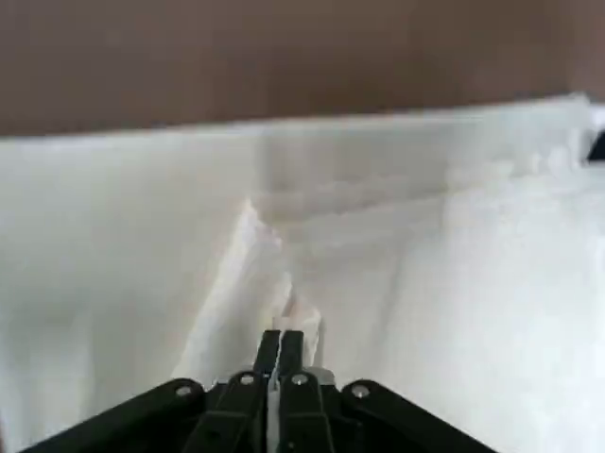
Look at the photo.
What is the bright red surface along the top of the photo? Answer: The surface along the top is brown, not bright red, and it looks plain and blurry.
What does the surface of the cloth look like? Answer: It looks plain, with some soft folds and creases and no printed pattern.
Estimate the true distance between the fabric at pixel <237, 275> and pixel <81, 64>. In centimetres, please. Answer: Approx. 11.4cm
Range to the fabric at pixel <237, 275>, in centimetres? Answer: Approx. 16.9cm
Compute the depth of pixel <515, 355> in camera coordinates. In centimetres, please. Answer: Approx. 21.4cm
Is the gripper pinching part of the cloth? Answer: Yes, it is.
